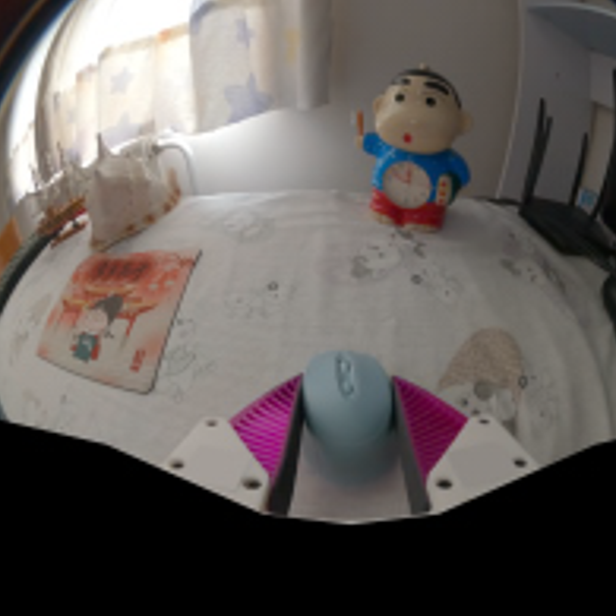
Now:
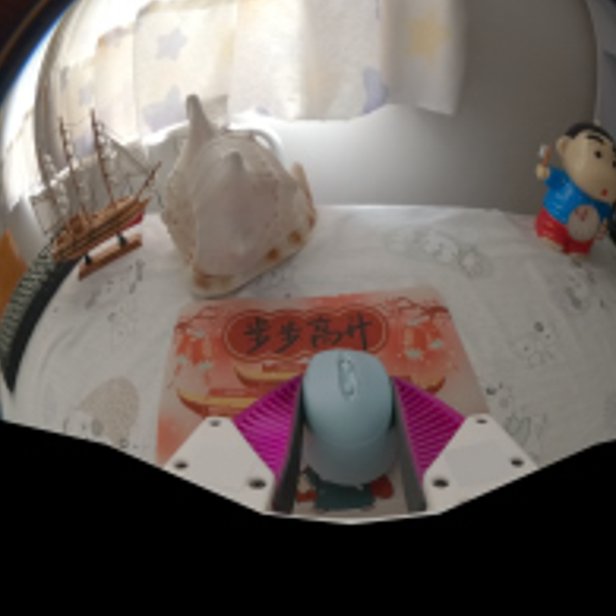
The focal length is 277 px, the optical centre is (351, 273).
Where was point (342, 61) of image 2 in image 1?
[208, 85]
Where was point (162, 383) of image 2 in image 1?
[61, 294]
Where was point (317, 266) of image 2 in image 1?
[149, 236]
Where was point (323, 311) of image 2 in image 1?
[133, 260]
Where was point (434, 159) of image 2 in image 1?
[319, 154]
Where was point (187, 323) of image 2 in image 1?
[82, 266]
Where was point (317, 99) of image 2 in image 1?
[198, 116]
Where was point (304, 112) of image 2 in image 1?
[197, 127]
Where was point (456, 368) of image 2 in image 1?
[170, 300]
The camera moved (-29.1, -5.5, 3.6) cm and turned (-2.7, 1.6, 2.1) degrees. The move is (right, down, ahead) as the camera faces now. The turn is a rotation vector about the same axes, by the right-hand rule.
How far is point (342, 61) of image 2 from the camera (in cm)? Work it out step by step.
Same point in image 1: (208, 85)
Lens distortion: too large to triangulate
Depth by eye ≈ 32.5 cm
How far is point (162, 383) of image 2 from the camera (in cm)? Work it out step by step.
Same point in image 1: (61, 294)
Lens distortion: too large to triangulate
Depth by eye ≈ 17.9 cm
